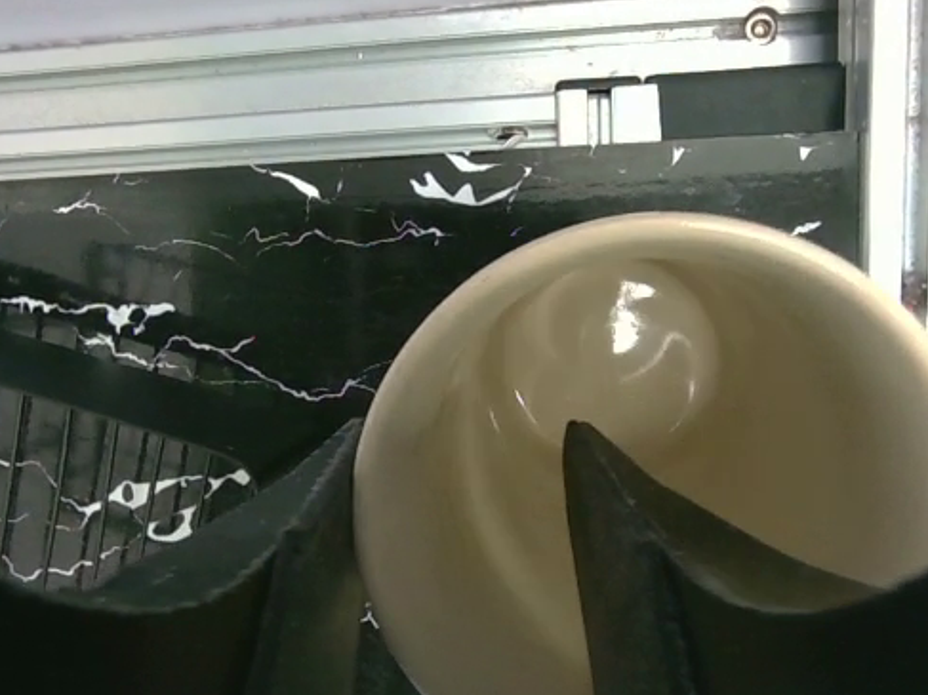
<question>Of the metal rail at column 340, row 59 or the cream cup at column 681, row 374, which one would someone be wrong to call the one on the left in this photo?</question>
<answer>the cream cup</answer>
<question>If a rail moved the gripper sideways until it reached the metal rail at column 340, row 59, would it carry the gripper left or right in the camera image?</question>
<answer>left</answer>
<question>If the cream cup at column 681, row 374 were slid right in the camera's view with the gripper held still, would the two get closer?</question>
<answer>no</answer>
